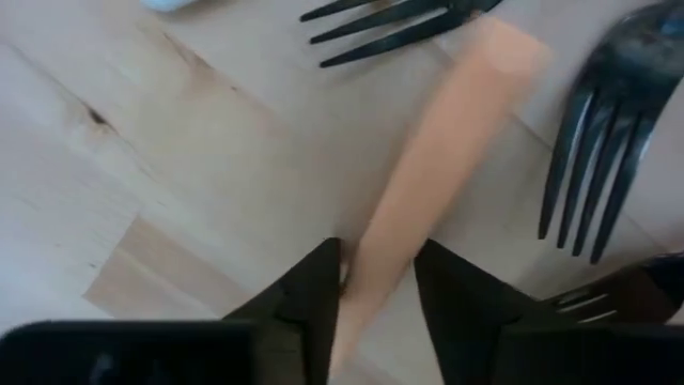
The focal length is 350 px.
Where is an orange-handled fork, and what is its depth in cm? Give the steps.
Pixel: (449, 139)
Opposite edges: (344, 290), (519, 30)
Size in pixels = √((519 - 344)² + (290 - 30)²) = 313 px
Real size ≈ 8.1 cm
Distance from the camera = focal length · real size / size in pixels = 350 · 8.1 / 313 = 9.1 cm
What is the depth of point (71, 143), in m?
0.093
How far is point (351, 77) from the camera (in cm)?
8.7
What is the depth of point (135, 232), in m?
0.098
